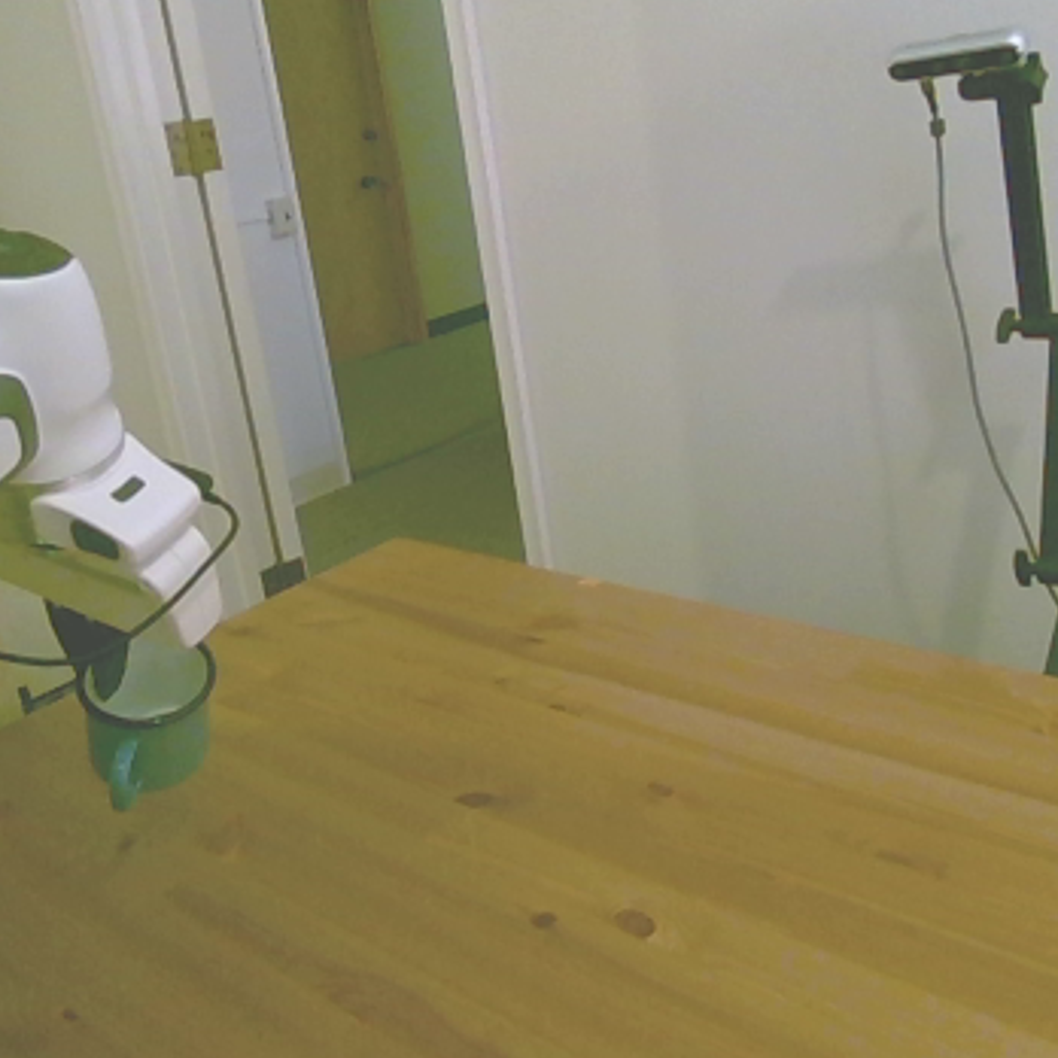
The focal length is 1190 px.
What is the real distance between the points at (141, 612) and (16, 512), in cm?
9.7
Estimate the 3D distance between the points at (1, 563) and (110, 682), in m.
0.114
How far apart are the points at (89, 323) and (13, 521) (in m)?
0.131
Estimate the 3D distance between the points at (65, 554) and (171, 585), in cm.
8.4
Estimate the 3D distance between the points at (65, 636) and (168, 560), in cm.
14.8
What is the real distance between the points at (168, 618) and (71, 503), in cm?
9.1
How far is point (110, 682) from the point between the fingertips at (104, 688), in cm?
1.7
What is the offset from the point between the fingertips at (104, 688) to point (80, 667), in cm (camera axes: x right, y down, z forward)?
-0.7, -2.0, -2.3
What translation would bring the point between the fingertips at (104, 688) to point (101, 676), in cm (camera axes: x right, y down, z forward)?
0.9, -1.5, -2.8
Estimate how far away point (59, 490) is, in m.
0.684
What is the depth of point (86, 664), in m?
0.804
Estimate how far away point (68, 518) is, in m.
0.683
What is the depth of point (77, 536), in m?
0.690
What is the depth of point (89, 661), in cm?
80.1
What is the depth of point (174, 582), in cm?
70.9
